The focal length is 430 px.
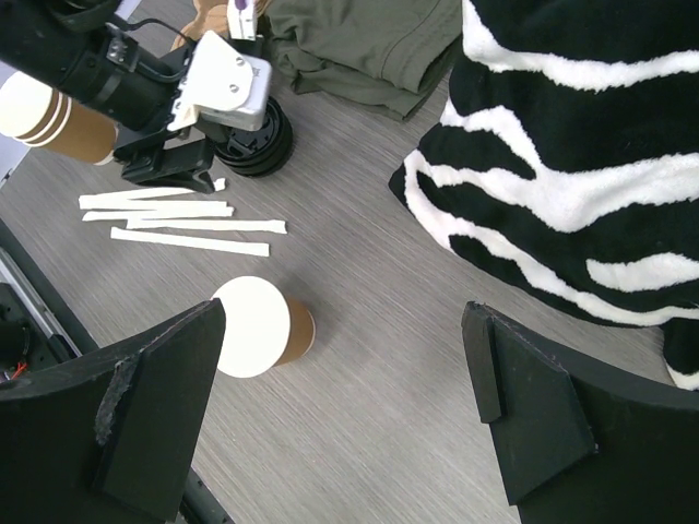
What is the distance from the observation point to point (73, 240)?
58.6 cm

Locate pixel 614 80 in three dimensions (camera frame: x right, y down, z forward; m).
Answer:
(0.150, -0.103, 0.240)

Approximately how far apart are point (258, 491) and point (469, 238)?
33.2 cm

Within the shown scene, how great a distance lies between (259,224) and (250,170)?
6.1cm

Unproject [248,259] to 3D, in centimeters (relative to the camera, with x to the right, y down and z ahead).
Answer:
(-11.9, -0.3, 49.5)

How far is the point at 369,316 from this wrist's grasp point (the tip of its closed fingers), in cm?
29.2

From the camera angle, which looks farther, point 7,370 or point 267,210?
point 7,370

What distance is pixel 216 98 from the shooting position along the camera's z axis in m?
0.278

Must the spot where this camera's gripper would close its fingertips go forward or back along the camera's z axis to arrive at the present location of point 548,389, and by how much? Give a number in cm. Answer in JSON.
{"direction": "back", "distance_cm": 6.0}

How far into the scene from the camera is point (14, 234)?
62.5 cm

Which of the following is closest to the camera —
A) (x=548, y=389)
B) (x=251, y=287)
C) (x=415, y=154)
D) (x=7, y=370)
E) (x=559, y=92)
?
(x=548, y=389)

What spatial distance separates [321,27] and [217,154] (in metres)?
0.192

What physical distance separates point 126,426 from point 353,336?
35.8 cm

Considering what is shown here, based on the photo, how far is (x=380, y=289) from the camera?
0.440 meters

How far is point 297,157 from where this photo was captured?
50.2cm

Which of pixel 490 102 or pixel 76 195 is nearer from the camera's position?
pixel 490 102

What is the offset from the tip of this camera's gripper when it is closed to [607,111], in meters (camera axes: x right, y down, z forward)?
(0.154, -0.106, 0.100)

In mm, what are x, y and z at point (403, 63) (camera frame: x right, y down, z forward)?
(53, -202, 434)

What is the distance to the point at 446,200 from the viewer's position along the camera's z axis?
41.1cm

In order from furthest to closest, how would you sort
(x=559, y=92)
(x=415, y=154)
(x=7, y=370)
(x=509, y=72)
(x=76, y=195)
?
(x=76, y=195) → (x=7, y=370) → (x=415, y=154) → (x=509, y=72) → (x=559, y=92)

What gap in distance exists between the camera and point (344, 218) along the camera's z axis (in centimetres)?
46.8

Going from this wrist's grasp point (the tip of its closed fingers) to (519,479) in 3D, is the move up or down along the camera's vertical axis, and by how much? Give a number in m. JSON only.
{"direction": "down", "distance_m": 0.036}

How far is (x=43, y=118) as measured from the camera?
482 millimetres

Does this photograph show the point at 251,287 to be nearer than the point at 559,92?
No

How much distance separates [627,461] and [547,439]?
2.7cm

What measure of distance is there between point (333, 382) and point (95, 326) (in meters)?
0.331

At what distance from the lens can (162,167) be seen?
33.4 centimetres
